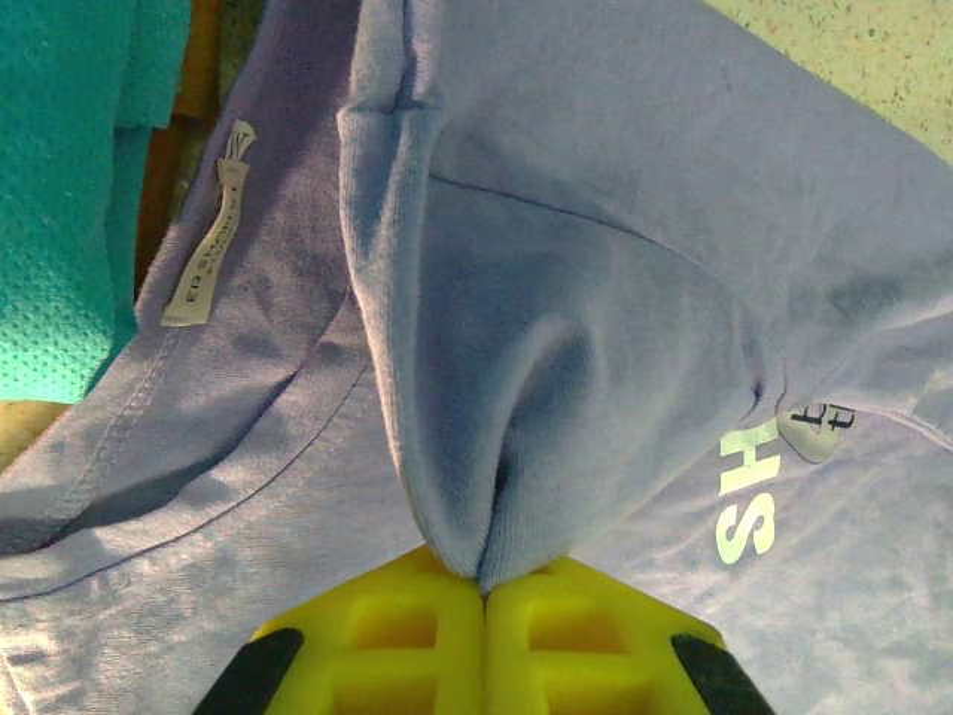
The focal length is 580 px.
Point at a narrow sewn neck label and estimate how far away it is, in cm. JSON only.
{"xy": [189, 306], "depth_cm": 14.0}
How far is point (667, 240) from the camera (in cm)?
19.2
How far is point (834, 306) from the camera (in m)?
0.225
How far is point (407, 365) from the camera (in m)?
0.090
